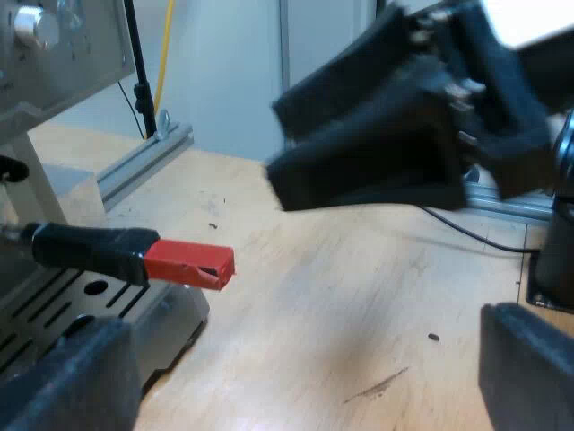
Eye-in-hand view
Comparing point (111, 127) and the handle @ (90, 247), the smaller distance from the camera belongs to the handle @ (90, 247).
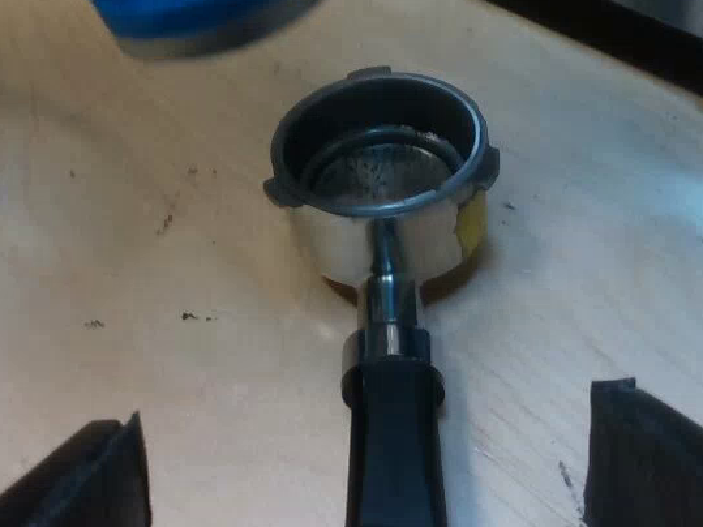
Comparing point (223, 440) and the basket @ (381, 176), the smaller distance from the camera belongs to point (223, 440).
